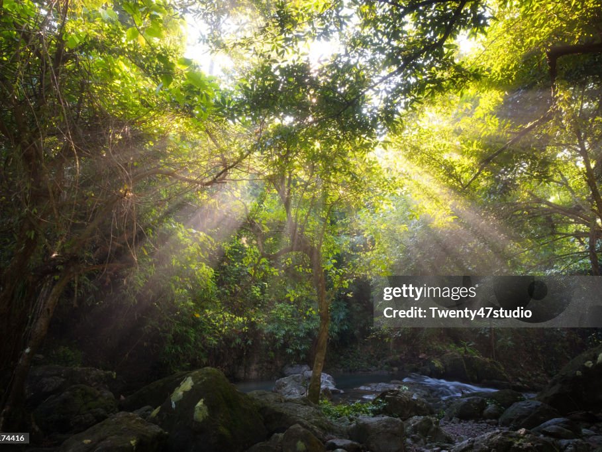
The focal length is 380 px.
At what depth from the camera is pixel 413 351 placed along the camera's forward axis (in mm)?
16948

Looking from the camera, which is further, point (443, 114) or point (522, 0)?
point (443, 114)

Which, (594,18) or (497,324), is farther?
(497,324)

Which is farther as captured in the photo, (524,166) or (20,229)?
(524,166)

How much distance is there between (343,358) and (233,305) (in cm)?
966

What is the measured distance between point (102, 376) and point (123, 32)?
6689 millimetres

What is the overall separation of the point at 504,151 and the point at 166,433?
686cm

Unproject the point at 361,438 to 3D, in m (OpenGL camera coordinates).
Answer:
(0.87, -3.00, -5.39)

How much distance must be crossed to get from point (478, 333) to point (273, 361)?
28.9 ft

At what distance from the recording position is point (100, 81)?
14.5ft

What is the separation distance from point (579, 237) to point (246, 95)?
894 cm

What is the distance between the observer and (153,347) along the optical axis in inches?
398

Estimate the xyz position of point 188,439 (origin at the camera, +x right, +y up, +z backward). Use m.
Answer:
(-1.31, -2.49, -4.47)

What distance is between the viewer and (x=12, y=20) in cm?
347

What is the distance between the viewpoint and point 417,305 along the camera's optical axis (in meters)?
15.6

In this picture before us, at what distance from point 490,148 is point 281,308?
862 centimetres

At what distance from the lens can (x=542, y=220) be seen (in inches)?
346

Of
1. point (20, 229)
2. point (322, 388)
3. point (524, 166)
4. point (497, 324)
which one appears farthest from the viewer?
point (497, 324)

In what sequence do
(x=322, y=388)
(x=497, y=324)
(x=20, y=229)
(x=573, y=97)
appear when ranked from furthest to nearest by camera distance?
(x=497, y=324) → (x=322, y=388) → (x=573, y=97) → (x=20, y=229)

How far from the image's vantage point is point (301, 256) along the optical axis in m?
8.38

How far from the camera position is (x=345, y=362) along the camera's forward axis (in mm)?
17515

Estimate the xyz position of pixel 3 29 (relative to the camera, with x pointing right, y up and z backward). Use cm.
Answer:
(-266, 176, -346)

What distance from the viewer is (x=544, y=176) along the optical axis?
6759 millimetres
